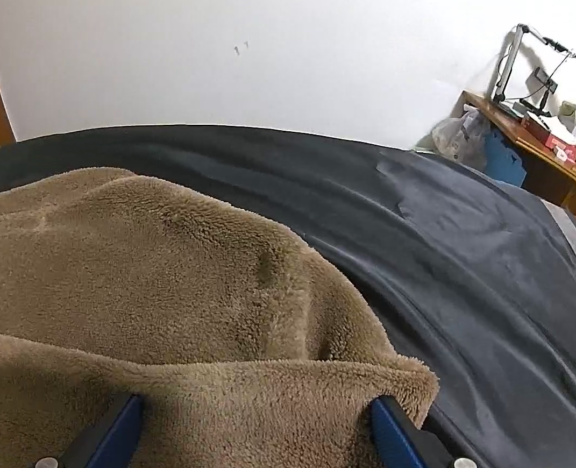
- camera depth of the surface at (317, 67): 116.0 centimetres
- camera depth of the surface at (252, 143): 26.7 centimetres
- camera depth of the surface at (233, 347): 11.7 centimetres
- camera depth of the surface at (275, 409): 9.2 centimetres
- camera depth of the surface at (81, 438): 6.3 centimetres
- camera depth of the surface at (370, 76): 117.3 centimetres
